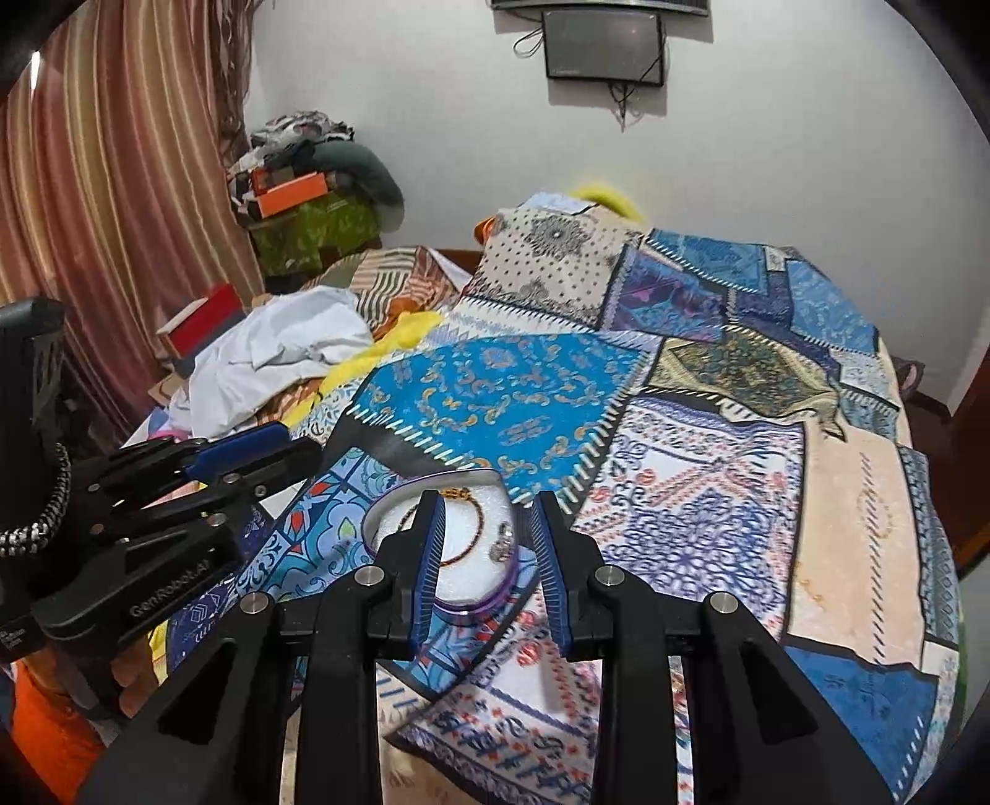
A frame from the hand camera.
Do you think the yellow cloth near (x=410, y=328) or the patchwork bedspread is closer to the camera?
patchwork bedspread
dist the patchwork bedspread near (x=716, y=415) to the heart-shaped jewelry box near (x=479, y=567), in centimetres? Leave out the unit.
23.8
